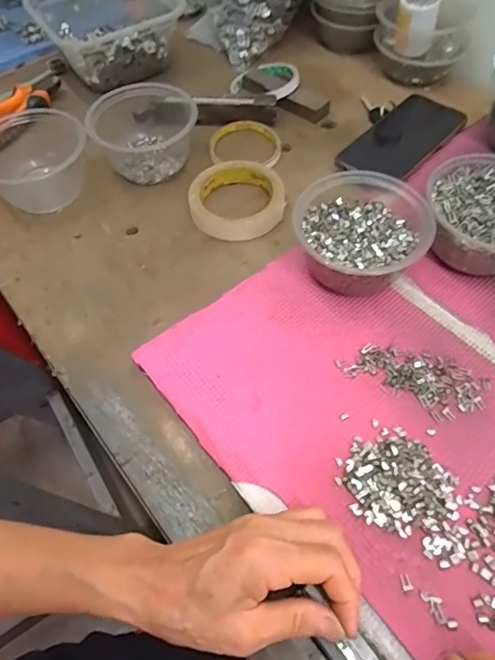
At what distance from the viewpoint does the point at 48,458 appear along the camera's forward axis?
1.108 meters

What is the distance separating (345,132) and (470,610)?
49.5 centimetres

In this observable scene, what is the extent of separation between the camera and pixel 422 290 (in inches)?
17.51

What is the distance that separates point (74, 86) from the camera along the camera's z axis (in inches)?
25.83

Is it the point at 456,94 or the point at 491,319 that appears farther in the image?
the point at 456,94

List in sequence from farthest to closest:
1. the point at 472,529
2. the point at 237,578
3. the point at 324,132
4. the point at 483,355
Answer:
the point at 324,132 → the point at 483,355 → the point at 472,529 → the point at 237,578

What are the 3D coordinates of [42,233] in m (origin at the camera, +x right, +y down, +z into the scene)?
(-0.215, -0.101, 0.517)

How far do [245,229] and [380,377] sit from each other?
20.3 centimetres

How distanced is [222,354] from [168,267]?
4.78 inches

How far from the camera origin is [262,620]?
271 mm

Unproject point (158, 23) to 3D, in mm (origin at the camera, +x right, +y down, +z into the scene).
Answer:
(-110, -379, 608)

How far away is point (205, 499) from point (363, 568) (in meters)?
0.119

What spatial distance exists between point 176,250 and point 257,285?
3.85 inches

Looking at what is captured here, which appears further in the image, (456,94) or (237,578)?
(456,94)

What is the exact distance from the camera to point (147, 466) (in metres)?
0.377

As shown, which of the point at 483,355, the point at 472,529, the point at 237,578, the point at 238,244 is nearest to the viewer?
the point at 237,578

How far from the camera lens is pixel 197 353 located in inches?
16.35

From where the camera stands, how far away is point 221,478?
14.55 inches

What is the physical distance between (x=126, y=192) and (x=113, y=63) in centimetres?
19.5

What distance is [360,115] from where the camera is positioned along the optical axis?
611mm

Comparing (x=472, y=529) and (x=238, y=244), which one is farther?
(x=238, y=244)

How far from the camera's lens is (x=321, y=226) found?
17.13 inches

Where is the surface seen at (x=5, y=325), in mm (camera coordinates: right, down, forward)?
(-558, -10, 1136)
